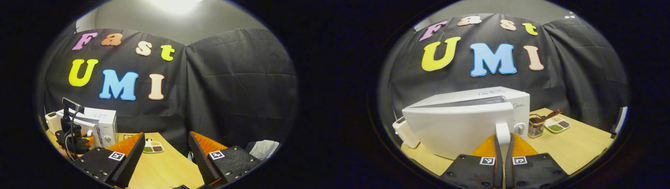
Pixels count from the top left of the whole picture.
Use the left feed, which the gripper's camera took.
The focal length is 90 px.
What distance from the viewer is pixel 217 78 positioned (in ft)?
2.49

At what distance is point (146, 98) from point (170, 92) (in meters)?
0.29

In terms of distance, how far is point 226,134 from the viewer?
0.64m

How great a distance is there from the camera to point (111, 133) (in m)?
0.35

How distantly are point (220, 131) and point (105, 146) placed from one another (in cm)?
99.2

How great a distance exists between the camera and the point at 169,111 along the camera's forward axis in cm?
94.2

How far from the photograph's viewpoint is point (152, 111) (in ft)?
2.82

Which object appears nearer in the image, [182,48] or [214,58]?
[214,58]

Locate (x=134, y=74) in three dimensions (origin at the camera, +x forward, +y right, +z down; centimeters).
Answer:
(79.8, -32.1, -21.6)

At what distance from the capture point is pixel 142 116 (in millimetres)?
809

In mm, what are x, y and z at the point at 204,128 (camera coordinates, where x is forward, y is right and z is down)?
(827, 407, 412)

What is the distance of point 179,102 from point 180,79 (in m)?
0.32

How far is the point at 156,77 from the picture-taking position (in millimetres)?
909

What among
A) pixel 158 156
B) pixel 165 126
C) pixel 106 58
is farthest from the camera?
pixel 165 126

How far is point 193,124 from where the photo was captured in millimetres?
882

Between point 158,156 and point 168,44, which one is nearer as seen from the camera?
point 158,156

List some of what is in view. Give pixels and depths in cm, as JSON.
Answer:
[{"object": "plate", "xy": [154, 147], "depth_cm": 50.6}, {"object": "microwave", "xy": [106, 125], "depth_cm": 34.4}]

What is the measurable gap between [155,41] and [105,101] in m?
0.98
